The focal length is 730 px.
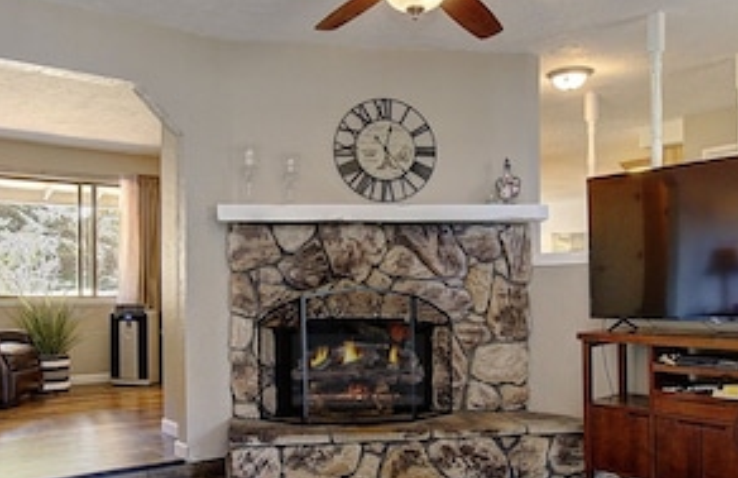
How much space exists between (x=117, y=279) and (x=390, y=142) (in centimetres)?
443

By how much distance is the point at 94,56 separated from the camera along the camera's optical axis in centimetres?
399

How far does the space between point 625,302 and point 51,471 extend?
3298 millimetres

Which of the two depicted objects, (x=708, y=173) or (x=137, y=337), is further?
(x=137, y=337)

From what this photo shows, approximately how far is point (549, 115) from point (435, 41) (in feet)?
7.94

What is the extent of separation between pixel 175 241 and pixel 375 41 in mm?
1750

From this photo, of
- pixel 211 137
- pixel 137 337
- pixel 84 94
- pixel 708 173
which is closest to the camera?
pixel 708 173

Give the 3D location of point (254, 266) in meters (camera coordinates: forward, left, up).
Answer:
(4.44, 0.71, -0.18)

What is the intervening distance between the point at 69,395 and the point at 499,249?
4.43 metres

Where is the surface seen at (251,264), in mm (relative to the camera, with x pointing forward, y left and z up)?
(4432, 728, -166)

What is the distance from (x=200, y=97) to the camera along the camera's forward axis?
14.5 ft

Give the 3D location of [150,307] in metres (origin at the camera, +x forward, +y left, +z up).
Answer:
(7.61, 2.34, -0.74)

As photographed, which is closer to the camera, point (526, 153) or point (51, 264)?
point (526, 153)

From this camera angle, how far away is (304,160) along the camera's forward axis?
4.62 m

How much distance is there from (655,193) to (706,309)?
26.3 inches

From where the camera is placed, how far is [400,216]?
4488 mm

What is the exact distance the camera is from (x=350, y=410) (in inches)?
176

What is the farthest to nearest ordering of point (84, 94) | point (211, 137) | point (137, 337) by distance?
1. point (137, 337)
2. point (84, 94)
3. point (211, 137)

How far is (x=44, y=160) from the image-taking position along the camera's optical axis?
7.46m

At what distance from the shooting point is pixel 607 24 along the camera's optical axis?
4408 millimetres

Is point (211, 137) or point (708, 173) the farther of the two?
point (211, 137)

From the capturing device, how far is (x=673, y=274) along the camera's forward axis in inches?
150

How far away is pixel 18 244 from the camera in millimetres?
7464
